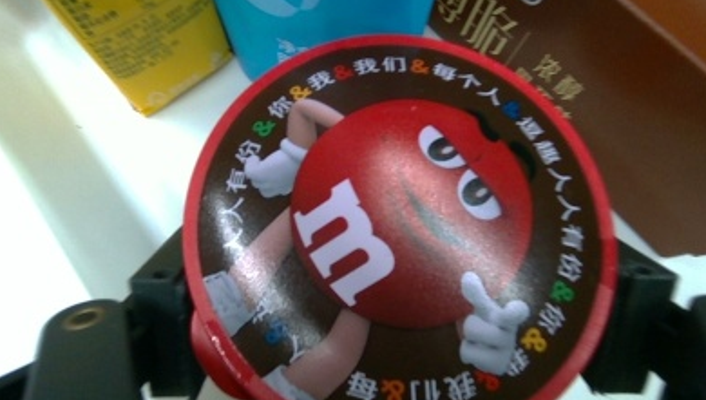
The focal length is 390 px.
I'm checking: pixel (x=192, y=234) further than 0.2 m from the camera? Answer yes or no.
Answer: no
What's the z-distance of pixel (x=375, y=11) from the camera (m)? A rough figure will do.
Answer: about 0.10 m
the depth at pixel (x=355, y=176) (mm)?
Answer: about 67 mm
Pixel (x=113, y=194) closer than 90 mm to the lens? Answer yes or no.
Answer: no
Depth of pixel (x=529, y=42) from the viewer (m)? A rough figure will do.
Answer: about 0.12 m
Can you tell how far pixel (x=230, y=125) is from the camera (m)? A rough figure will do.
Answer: about 0.07 m
